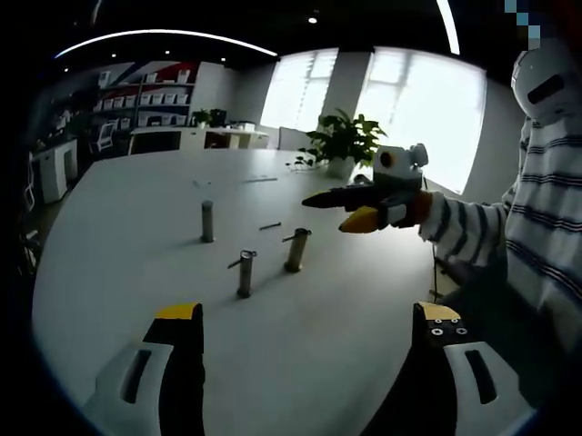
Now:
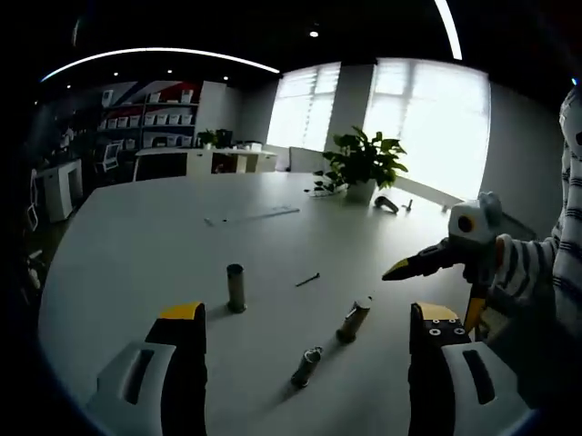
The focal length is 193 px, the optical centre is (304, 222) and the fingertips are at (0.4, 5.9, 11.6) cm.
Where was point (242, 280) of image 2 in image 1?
[211, 214]
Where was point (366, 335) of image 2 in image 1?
[312, 269]
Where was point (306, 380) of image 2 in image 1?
[248, 288]
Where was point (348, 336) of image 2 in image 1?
[293, 265]
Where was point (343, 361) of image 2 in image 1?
[286, 284]
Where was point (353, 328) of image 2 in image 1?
[296, 255]
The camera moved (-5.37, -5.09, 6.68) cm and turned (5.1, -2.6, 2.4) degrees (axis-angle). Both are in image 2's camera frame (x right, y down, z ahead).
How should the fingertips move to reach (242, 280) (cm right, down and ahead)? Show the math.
In image 1: (211, 214)
Lens distortion: too large to triangulate
Estimated depth ~ 20.7 cm
Right of the camera ~ -7.2 cm
Down from the camera ~ 6.6 cm
From the fingertips = (right, down, depth) - fingertips = (-7.2, 6.6, 20.7) - (0.4, 5.9, 11.6) = (-7.6, 0.7, 9.1) cm
Would the fingertips close on that exact spot? no
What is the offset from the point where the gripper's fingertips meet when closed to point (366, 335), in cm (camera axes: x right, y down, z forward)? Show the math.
In image 1: (312, 269)
Lens distortion: too large to triangulate
Estimated depth ~ 21.5 cm
Right of the camera ~ 8.2 cm
Down from the camera ~ 15.0 cm
From the fingertips = (right, down, depth) - fingertips = (8.2, 15.0, 21.5) - (0.4, 5.9, 11.6) = (7.8, 9.1, 9.9) cm
Would the fingertips close on that exact spot? no
